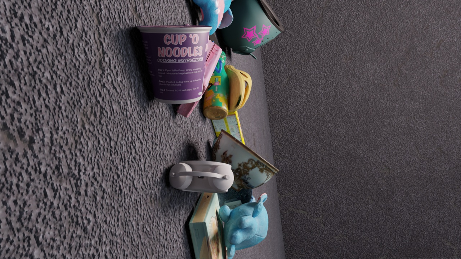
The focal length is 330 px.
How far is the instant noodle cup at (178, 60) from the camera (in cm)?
56.9
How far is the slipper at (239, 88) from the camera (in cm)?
97.9
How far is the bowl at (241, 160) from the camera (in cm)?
74.8
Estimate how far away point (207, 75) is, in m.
0.679
